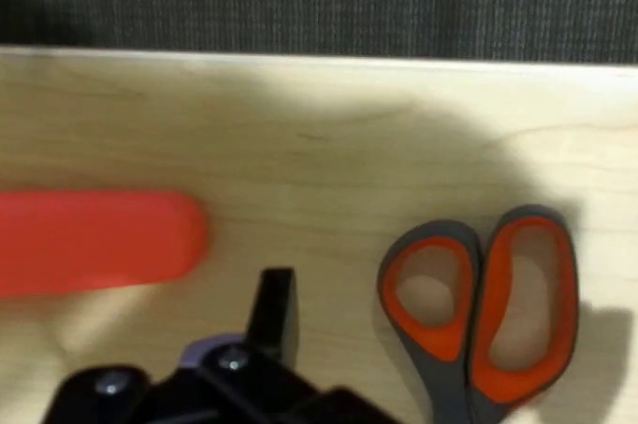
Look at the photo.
[INFO] gripper opening for the scissors: 68 mm
[INFO] measured depth of the scissors: 258 mm
